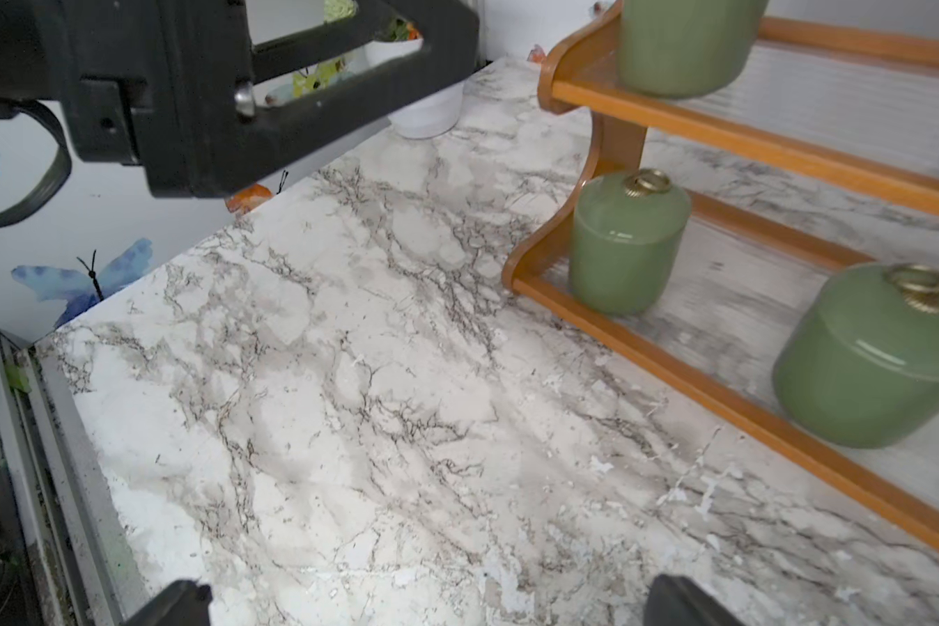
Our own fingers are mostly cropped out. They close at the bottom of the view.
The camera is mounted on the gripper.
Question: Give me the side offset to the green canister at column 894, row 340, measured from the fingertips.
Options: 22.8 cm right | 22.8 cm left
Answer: 22.8 cm right

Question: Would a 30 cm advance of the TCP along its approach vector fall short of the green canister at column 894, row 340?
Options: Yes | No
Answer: No

